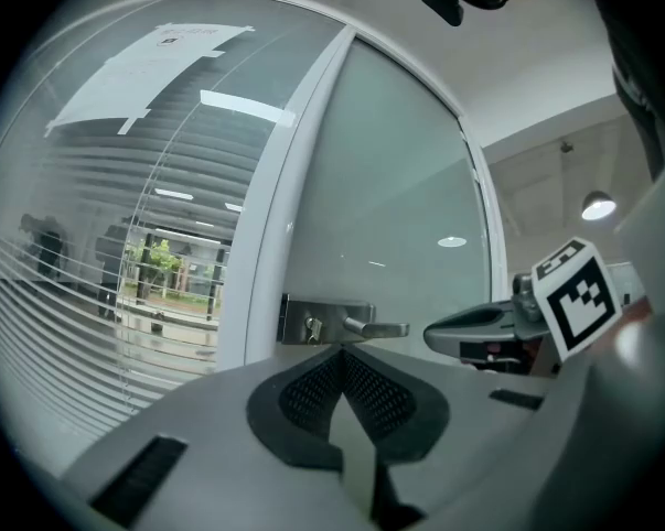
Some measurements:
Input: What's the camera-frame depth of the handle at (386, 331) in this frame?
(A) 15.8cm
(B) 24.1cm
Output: B
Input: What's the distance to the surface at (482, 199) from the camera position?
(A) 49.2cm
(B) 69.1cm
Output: B
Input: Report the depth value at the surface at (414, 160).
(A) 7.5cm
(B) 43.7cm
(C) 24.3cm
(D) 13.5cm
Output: B
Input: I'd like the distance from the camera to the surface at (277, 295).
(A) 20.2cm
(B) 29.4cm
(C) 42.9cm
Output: A
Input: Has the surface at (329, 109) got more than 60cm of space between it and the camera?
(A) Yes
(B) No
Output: B
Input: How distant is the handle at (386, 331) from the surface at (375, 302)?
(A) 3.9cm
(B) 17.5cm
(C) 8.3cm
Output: C
